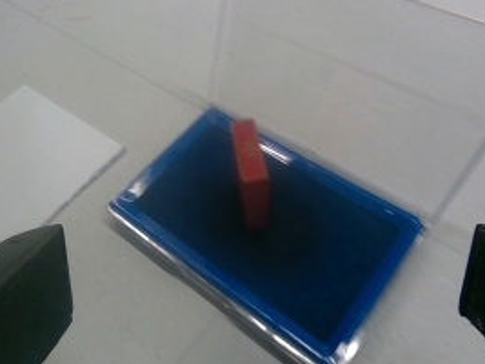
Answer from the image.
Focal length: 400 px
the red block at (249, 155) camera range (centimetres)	16.4
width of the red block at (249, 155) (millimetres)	12
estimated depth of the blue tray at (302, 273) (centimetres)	17.7
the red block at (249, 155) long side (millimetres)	49
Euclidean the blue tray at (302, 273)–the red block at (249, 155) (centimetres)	5.8
